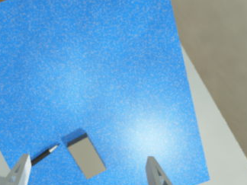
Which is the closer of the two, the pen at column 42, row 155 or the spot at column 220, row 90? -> the pen at column 42, row 155
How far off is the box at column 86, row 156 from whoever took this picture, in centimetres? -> 41.3 cm
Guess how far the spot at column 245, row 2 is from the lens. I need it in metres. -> 0.703 m
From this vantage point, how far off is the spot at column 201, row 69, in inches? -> 47.4 in
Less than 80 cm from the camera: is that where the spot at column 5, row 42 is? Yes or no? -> yes
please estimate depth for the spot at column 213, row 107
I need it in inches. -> 18.6 in
